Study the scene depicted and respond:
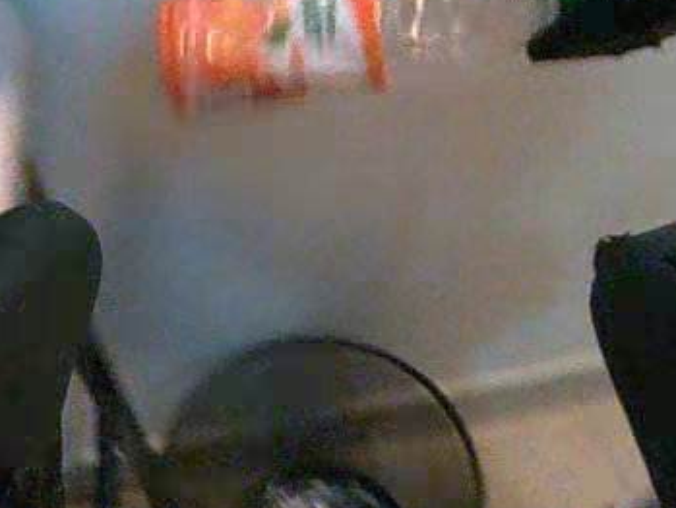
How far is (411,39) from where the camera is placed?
0.33 meters

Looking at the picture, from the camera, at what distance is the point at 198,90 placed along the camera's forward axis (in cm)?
34.6

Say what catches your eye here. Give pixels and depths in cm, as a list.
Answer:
- bottle [274,33]: 32.9 cm

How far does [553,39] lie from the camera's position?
1.014 feet

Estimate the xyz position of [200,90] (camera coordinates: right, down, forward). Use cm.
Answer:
(-6.2, -7.4, 34.5)

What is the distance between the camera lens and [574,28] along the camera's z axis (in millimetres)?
302

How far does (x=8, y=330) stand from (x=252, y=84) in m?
0.28

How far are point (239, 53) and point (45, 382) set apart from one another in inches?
10.66

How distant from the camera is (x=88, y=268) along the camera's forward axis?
95 mm

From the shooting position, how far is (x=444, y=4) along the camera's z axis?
328 millimetres

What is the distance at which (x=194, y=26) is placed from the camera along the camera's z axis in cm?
33.5

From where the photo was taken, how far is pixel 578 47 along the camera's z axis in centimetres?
30.7

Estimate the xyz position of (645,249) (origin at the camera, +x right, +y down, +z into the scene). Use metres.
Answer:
(0.036, -0.001, 0.094)
